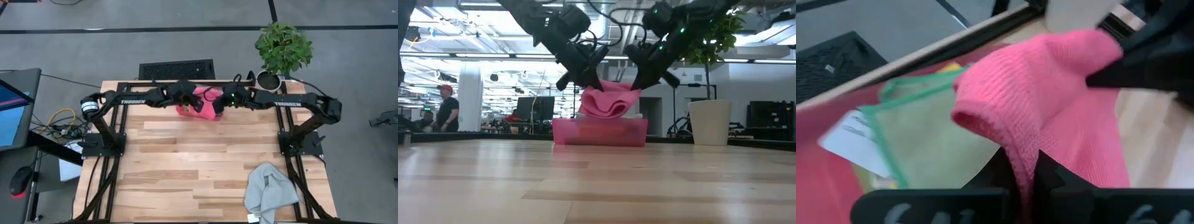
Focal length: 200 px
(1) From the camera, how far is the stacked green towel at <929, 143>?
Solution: ~0.160 m
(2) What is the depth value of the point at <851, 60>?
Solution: ~0.560 m
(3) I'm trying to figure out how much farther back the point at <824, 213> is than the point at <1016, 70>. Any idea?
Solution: ~0.088 m
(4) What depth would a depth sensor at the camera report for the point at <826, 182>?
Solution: ~0.195 m
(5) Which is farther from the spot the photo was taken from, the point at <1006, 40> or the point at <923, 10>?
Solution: the point at <923, 10>
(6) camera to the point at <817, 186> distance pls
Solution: ~0.192 m
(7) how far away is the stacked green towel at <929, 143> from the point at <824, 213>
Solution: ~0.128 m
